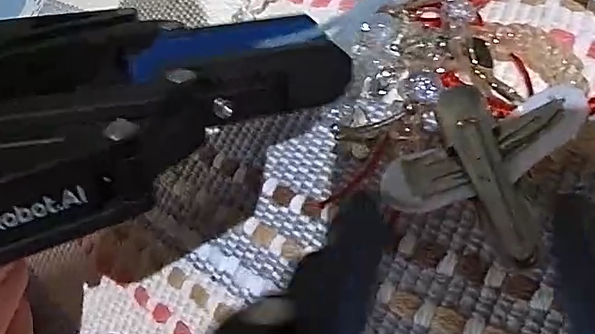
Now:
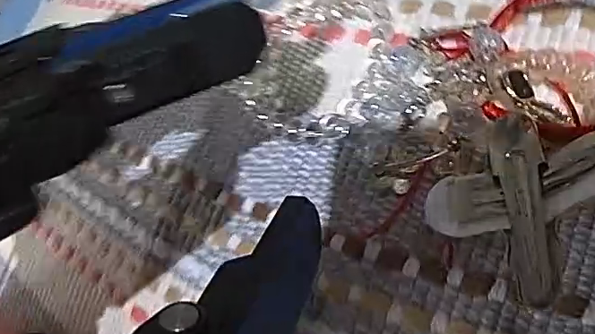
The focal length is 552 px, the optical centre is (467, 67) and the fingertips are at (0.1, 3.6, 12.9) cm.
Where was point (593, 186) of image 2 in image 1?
[528, 159]
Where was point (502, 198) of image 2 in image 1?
[460, 170]
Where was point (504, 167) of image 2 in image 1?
[458, 136]
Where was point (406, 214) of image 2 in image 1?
[367, 180]
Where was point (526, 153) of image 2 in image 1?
[480, 123]
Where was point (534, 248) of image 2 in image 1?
[495, 225]
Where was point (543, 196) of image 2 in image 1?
[503, 170]
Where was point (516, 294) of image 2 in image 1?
[466, 268]
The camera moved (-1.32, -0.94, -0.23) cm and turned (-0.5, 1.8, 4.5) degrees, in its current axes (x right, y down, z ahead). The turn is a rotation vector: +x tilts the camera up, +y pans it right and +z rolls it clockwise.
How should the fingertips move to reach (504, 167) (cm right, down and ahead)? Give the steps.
Same point in image 1: (458, 136)
Lens distortion: small
Without the rotation = (458, 136) rotated by (0.5, -1.8, -4.5) degrees = (446, 132)
Parallax in x = 446 - 504 = -58 px
Pixels from centre = 446 - 467 = -21 px
Depth = (focal length · move right - pixels from centre · move ahead) / parallax = (552 · (-1.32) - (-21) · (-0.23)) / (-58) = (-728.64 - 4.83) / (-58) = -733.47 / (-58) = 12.6 cm
Right of the camera = (x - centre x) · depth / focal length = (504 - 467) · 12.6 / 552 = 0.8 cm
Down from the camera = (y - centre y) · depth / focal length = (167 - 67) · 12.6 / 552 = 2.3 cm
Offset = (right, down, depth) - fingertips = (0.8, 2.3, 12.6) - (0.1, 3.6, 12.9) = (0.7, -1.3, -0.3) cm
Would the fingertips close on that exact spot? maybe
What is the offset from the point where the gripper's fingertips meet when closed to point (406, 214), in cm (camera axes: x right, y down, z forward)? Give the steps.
Same point in image 1: (367, 180)
Lens distortion: small
Without the rotation = (367, 180) rotated by (0.5, -1.8, -4.5) degrees = (358, 184)
Parallax in x = 358 - 406 = -48 px
Pixels from centre = 358 - 467 = -109 px
Depth = (focal length · move right - pixels from centre · move ahead) / parallax = (552 · (-1.32) - (-109) · (-0.23)) / (-48) = (-728.64 - 25.07) / (-48) = -753.71 / (-48) = 15.7 cm
Right of the camera = (x - centre x) · depth / focal length = (406 - 467) · 15.7 / 552 = -1.7 cm
Down from the camera = (y - centre y) · depth / focal length = (214 - 67) · 15.7 / 552 = 4.2 cm
Offset = (right, down, depth) - fingertips = (-1.7, 4.2, 15.7) - (0.1, 3.6, 12.9) = (-1.8, 0.6, 2.8) cm
Would the fingertips close on that exact spot? no
